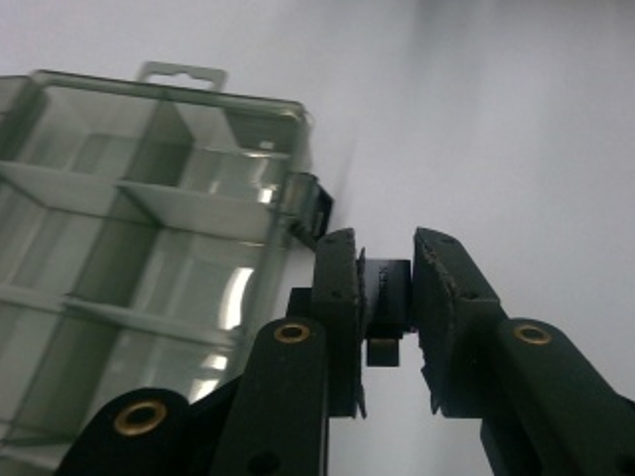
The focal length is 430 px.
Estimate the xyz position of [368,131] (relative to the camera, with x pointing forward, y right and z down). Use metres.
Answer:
(0.224, 0.027, -0.055)

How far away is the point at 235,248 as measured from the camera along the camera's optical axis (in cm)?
20.3

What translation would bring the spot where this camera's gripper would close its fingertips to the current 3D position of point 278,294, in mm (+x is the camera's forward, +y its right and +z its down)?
(80, -34, 17)

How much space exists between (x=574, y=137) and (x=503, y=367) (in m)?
0.19

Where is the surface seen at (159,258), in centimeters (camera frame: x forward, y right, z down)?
(20.5, -7.3, 1.0)

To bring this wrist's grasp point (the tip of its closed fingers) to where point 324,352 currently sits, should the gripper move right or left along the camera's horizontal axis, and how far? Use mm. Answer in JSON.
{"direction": "left", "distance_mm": 16}

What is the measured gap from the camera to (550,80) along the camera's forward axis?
225 mm

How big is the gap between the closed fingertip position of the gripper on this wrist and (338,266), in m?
0.03

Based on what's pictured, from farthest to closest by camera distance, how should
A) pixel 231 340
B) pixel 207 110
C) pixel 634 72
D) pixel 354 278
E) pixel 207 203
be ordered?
pixel 634 72 > pixel 207 110 > pixel 207 203 > pixel 231 340 > pixel 354 278

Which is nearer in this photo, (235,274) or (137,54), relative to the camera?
(235,274)

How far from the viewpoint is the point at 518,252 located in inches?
7.48

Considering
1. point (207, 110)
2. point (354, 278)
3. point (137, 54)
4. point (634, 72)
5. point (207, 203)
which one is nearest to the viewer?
point (354, 278)

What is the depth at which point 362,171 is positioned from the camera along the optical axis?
215 millimetres

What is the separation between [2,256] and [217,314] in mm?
107

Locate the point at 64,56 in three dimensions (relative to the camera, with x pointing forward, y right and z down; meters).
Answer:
(0.268, -0.151, -0.109)

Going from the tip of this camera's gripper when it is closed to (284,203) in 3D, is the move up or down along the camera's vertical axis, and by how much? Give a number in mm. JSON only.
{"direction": "up", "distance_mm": 21}

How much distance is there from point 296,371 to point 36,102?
209 mm

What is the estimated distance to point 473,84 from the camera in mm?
229

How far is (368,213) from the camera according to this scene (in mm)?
205

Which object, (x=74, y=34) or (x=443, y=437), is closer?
(x=443, y=437)

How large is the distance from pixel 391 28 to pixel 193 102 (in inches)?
5.09

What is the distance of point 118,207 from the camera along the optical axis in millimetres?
176

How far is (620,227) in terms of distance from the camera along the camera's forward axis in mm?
190

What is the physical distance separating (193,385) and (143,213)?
0.08 metres

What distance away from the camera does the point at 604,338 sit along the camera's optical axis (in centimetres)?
17.2

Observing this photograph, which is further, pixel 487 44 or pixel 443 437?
pixel 487 44

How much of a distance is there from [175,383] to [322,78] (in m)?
0.17
